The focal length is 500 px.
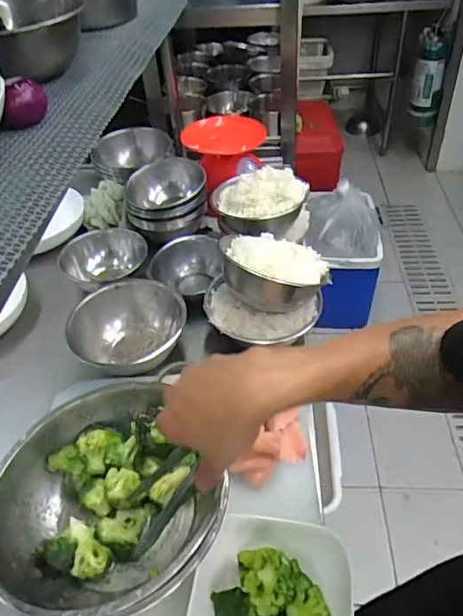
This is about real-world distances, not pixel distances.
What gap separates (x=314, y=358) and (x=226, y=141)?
0.729 m

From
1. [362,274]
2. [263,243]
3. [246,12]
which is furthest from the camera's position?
[362,274]

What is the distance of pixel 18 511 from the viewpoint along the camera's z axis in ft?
1.784

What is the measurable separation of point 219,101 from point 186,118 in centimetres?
16.5

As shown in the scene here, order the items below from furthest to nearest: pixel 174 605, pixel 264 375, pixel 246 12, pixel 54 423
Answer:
pixel 246 12
pixel 54 423
pixel 174 605
pixel 264 375

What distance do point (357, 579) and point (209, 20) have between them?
1.505 m

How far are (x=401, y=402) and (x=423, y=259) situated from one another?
6.956ft

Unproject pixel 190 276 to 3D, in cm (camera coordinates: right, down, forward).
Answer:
(-7.6, -5.8, 92.6)

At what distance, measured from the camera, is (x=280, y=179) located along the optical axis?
2.809ft

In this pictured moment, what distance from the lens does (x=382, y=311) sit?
2122mm

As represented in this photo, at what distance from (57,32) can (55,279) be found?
51.8 cm

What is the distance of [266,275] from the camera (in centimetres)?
68.3

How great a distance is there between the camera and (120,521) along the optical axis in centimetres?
53.2

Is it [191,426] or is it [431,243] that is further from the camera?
[431,243]

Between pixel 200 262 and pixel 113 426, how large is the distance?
15.23 inches

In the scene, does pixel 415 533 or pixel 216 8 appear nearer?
pixel 216 8

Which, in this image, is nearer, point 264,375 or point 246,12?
point 264,375

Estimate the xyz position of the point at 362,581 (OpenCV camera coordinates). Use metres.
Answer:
(0.370, 0.769, 1.453)

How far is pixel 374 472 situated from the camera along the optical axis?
1537 millimetres

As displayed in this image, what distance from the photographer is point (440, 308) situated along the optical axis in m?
2.143

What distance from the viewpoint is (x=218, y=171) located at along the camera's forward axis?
40.92 inches

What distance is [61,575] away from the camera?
509mm

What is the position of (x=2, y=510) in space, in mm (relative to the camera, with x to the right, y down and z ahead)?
(-233, 205, 533)
